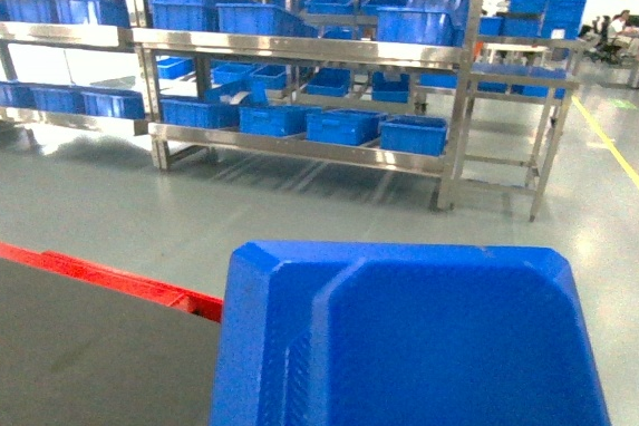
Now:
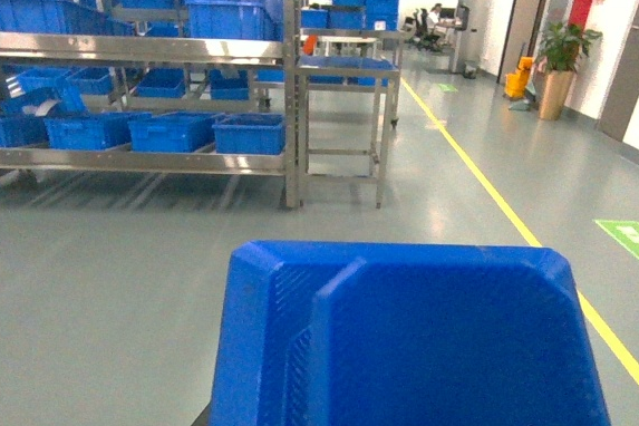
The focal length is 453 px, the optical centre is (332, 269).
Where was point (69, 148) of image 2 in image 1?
[254, 133]
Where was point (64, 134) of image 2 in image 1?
[252, 121]
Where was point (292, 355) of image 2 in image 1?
on the gripper
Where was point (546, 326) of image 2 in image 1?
on the gripper
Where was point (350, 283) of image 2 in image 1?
on the gripper
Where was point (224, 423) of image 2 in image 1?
on the gripper
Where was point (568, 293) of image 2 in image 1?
on the gripper
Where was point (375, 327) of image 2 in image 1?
on the gripper
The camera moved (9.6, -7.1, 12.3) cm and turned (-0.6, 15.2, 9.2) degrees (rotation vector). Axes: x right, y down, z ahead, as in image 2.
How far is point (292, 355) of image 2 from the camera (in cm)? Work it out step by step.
Match in image 1: it moves with the camera, so can't triangulate
Depth: about 6.4 cm
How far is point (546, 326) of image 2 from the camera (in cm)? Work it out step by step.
Match in image 1: it moves with the camera, so can't triangulate
Depth: about 6.3 cm
